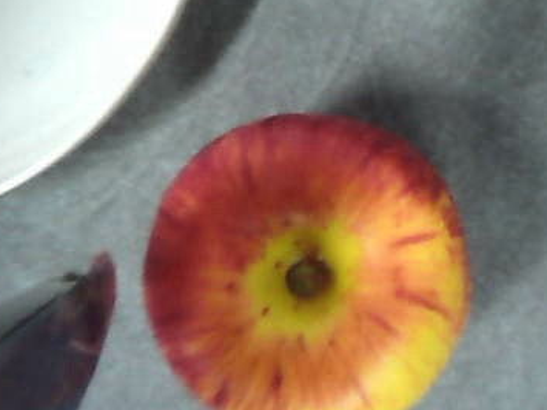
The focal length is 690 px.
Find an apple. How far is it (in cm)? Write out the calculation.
Pixel: (307, 275)
Edges: (163, 202), (453, 347)
Size in the image = √((453 − 163)² + (347 − 202)²) = 324 px
Real size ≈ 6.5 cm
Depth = focal length × real size ÷ size in the image = 690 × 6.5 ÷ 324 = 13.8 cm
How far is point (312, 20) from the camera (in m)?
0.201
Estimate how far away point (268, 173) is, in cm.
13.6
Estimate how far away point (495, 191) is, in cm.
19.1
